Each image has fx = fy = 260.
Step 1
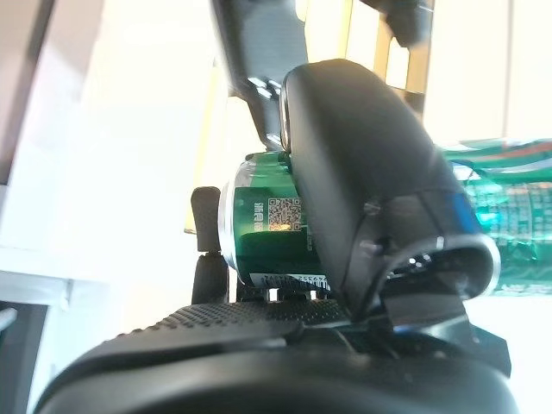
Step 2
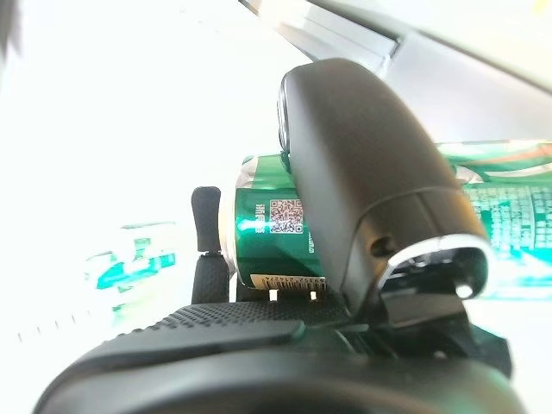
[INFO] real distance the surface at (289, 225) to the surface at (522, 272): 6.9 cm
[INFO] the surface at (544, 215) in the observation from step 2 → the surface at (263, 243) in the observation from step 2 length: 8.1 cm
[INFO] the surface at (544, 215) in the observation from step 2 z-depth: 7.3 cm
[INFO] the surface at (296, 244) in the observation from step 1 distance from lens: 8.2 cm
